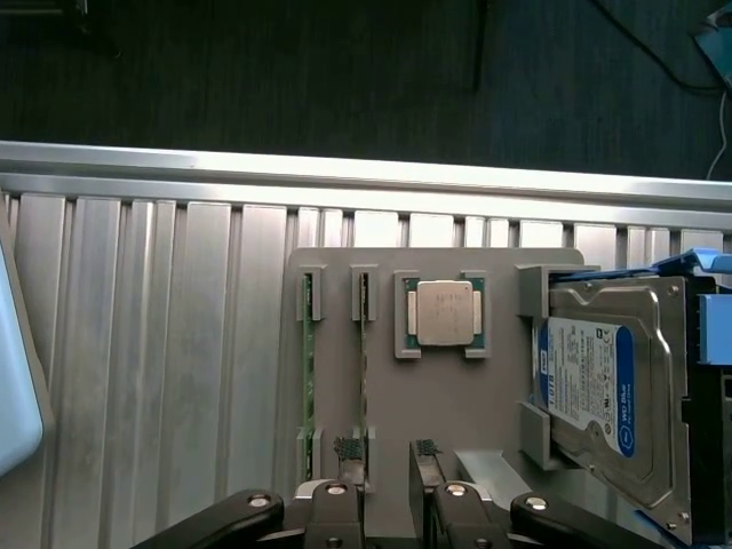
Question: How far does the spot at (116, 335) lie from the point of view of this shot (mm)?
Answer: Around 317 millimeters.

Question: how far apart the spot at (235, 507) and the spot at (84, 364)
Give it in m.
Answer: ~0.279 meters

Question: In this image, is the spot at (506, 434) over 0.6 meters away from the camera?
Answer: nope

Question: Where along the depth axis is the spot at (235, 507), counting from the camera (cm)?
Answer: About 9.5 centimeters from the camera.

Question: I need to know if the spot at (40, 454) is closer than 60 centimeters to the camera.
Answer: yep

